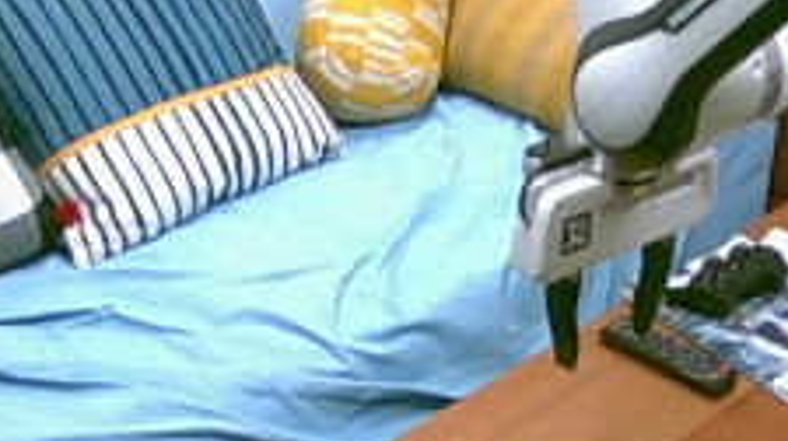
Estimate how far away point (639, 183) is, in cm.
106.4
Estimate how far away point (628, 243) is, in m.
1.104
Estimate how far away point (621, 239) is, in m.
1.096
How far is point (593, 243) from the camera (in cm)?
107.3
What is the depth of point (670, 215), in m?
1.127
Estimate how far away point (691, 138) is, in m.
0.910
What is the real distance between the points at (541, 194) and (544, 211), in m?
0.014
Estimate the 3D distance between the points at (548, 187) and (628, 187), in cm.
6.9
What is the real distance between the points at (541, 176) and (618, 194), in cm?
7.6
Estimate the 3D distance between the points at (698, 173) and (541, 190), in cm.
16.6
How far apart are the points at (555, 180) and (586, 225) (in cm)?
4.7
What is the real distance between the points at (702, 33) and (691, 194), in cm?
29.8
